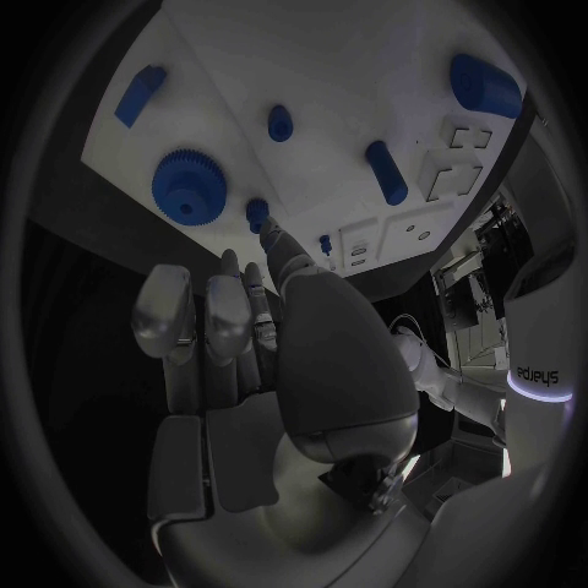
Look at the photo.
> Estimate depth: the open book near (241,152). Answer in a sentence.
I'd need a view that shows the open book, and this one doesn't.
> How much depth separates pixel (358,278) from pixel (434,335)? Tell me briefly.
That's about 68.0 centimetres.
> Guess how far the toothed blue gear near (186,184) is from the lens. Tell me briefly.
Estimated at 9.3 centimetres.
